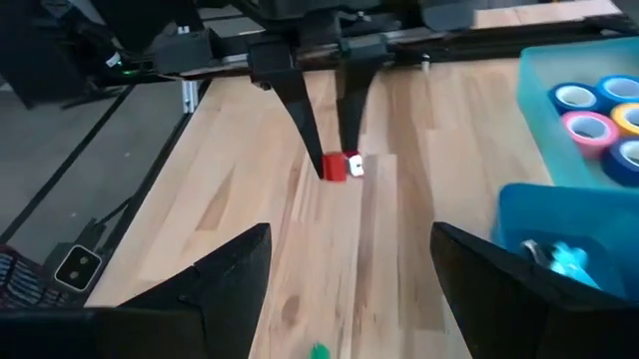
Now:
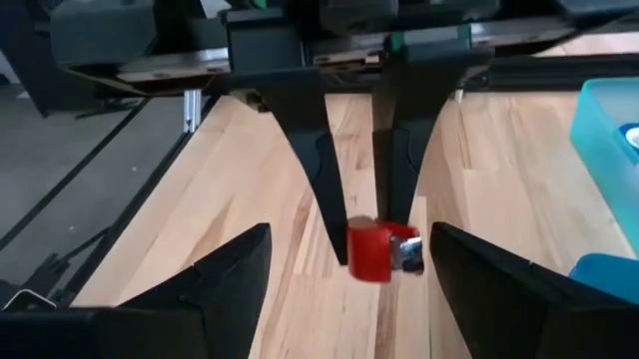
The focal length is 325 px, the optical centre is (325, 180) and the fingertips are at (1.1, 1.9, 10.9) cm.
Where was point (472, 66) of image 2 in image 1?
[385, 61]
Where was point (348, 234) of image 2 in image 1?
[323, 159]
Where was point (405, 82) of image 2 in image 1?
[350, 70]
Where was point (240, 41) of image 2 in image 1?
[255, 53]
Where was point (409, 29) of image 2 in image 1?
[355, 37]
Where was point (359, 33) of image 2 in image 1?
[323, 44]
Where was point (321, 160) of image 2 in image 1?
[305, 117]
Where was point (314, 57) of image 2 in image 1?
[297, 57]
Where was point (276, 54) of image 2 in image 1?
[276, 60]
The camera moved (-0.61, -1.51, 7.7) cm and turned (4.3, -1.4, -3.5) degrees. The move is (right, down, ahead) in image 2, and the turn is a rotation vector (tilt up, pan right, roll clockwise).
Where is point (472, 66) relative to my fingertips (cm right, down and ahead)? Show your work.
Match in image 1: (385, 61)
Lens distortion: small
With the camera's turn undone = (385, 61) rotated by (-4.3, 1.4, 3.5) degrees = (398, 91)
Disparity in x = 398 - 472 = -74 px
Pixels from centre = 398 - 325 = 73 px
Depth = (focal length * move right - pixels from centre * move ahead) / disparity = (325 * (-0.61) - 73 * 7.7) / (-74) = (-198.25 - 562.1) / (-74) = -760.35 / (-74) = 10.3 cm
Right of the camera = (x - centre x) * depth / focal length = (472 - 325) * 10.3 / 325 = 4.7 cm
Down from the camera = (y - centre y) * depth / focal length = (66 - 180) * 10.3 / 325 = -3.6 cm
Offset = (right, down, depth) - fingertips = (4.7, -3.6, 10.3) - (1.1, 1.9, 10.9) = (3.6, -5.5, -0.6) cm
Would the fingertips close on that exact spot? no
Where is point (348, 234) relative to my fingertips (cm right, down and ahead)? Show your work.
Match in image 1: (323, 159)
Lens distortion: small
With the camera's turn undone = (323, 159) rotated by (-4.3, 1.4, 3.5) degrees = (331, 184)
Disparity in y = 184 - 234 = -50 px
Pixels from centre = 184 - 180 = 4 px
Depth = (focal length * move down - pixels from centre * move ahead) / disparity = (325 * (-1.51) - 4 * 7.7) / (-50) = (-490.75 - 30.8) / (-50) = -521.55 / (-50) = 10.4 cm
Right of the camera = (x - centre x) * depth / focal length = (348 - 325) * 10.4 / 325 = 0.7 cm
Down from the camera = (y - centre y) * depth / focal length = (234 - 180) * 10.4 / 325 = 1.7 cm
Offset = (right, down, depth) - fingertips = (0.7, 1.7, 10.4) - (1.1, 1.9, 10.9) = (-0.4, -0.2, -0.5) cm
Would the fingertips close on that exact spot? yes
